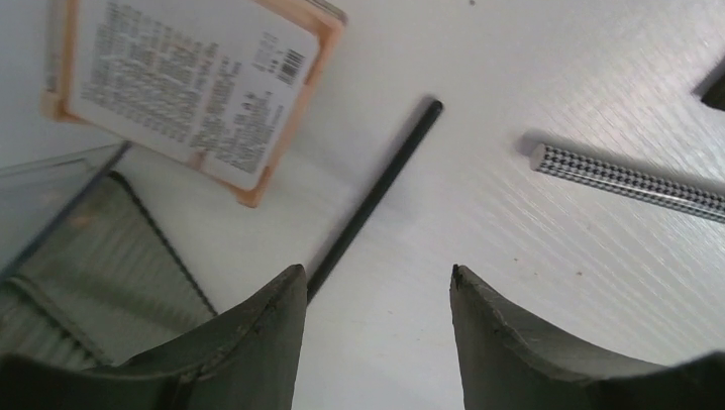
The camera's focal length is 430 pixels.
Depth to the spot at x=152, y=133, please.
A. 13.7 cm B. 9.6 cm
A
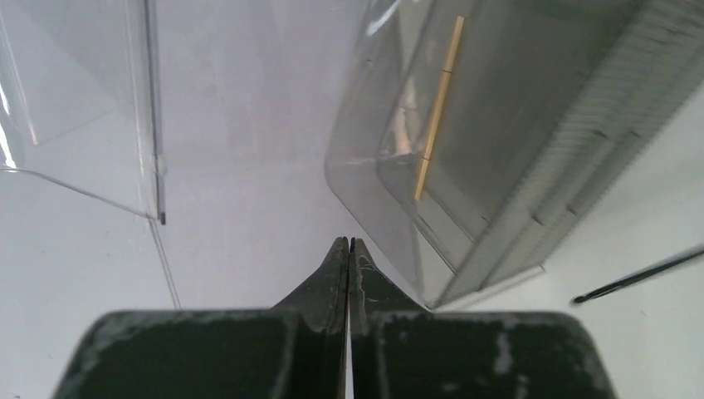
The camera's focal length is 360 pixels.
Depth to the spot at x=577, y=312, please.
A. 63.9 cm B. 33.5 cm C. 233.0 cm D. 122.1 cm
B
